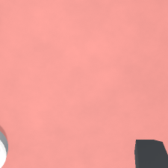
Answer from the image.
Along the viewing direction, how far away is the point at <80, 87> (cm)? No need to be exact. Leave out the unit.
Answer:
49
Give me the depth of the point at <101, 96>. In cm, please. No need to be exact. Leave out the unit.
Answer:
50
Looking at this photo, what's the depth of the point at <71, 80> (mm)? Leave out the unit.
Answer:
483
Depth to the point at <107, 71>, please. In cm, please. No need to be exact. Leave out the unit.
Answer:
48
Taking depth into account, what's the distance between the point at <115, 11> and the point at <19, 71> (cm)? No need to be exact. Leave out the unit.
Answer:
16
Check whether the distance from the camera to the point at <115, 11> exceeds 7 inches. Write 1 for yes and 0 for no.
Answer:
1
